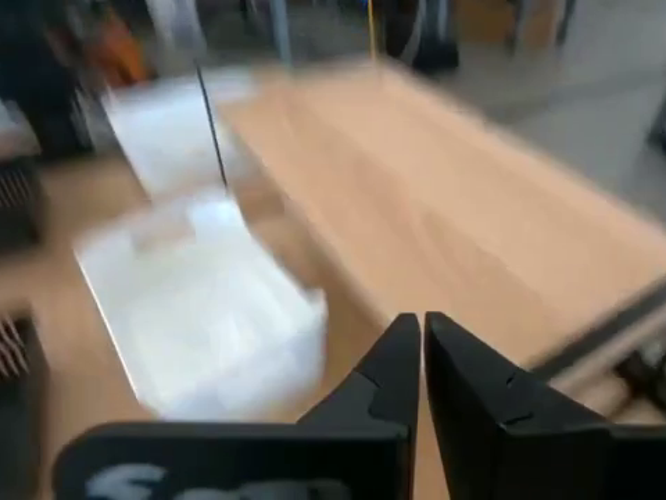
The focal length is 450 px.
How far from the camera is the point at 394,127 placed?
33.7 cm

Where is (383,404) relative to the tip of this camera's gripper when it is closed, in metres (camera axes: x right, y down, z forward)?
(-0.014, 0.002, -0.045)

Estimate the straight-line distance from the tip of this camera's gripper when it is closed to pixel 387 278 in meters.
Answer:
0.121

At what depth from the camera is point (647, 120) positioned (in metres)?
2.314

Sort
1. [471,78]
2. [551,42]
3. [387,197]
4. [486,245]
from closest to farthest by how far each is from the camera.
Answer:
[486,245], [387,197], [471,78], [551,42]

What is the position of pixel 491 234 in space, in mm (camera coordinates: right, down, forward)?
(90, -9, 248)

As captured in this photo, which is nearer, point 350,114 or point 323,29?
point 350,114

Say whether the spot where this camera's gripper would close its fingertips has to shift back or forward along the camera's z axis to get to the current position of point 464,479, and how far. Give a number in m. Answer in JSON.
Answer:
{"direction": "back", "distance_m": 0.035}

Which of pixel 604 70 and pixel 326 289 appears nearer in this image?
pixel 326 289

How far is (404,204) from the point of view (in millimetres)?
270

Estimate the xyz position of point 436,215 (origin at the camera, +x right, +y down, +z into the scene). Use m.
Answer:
(0.061, -0.020, 0.261)

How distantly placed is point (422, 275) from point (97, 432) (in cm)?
20.2

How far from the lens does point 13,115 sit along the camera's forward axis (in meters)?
0.592

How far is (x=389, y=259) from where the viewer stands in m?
0.238

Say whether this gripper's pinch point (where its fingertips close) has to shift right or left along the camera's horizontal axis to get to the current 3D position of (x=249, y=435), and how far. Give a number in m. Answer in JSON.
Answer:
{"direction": "left", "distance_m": 0.028}

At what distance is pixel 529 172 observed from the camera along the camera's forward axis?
0.289 metres

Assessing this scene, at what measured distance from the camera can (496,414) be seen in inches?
2.31

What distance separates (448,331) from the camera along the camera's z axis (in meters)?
0.090

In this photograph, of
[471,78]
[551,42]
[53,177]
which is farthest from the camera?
[551,42]

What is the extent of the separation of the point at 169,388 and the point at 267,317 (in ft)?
0.305

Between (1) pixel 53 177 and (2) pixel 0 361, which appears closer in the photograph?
(2) pixel 0 361

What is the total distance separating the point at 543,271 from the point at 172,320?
0.305 metres

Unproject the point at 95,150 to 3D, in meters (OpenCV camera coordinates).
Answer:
(-0.300, -0.126, 0.603)

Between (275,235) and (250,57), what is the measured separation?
9.054ft

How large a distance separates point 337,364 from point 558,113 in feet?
8.337

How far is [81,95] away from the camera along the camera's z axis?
24.73 inches

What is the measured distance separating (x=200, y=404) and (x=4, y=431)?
0.132 m
